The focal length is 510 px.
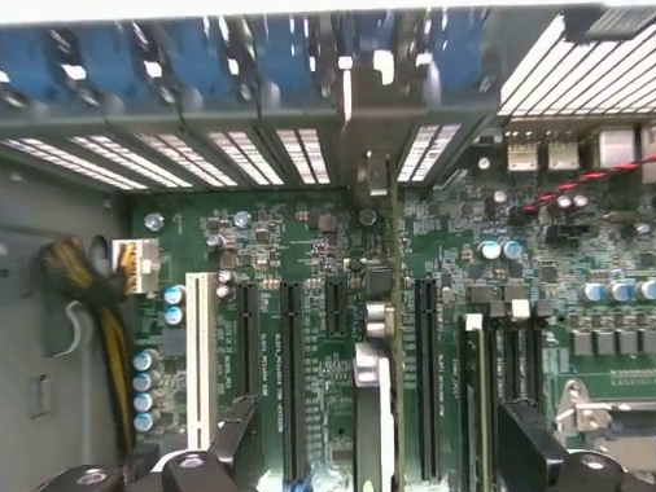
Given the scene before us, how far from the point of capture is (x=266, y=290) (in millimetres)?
240

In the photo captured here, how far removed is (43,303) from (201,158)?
7.9 cm

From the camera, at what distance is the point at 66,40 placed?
0.129 metres

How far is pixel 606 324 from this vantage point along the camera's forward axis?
22.9 centimetres

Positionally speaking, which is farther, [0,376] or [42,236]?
[42,236]

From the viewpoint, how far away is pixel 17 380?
174 millimetres

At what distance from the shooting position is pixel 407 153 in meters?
0.177

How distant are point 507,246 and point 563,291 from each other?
0.035 m

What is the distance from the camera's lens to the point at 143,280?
0.736 ft

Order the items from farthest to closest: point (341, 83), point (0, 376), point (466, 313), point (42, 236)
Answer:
point (466, 313), point (42, 236), point (0, 376), point (341, 83)

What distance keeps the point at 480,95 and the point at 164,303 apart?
17.4 centimetres

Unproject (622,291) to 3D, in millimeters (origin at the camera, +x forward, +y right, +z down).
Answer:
(222, 133, 21)

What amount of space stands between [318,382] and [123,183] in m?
0.122

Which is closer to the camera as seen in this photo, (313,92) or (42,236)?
(313,92)

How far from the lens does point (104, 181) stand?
21.3 cm

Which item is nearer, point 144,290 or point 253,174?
point 253,174

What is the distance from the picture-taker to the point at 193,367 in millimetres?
228

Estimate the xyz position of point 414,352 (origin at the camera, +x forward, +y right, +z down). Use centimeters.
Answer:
(23.3, 4.0, 4.9)

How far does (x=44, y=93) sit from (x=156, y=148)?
0.126 feet

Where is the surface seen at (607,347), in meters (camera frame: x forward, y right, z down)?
(0.222, 0.126, 0.046)

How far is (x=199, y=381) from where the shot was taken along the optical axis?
0.229 meters

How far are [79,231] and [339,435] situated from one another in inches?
5.64

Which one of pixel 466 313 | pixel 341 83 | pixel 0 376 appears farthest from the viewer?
pixel 466 313
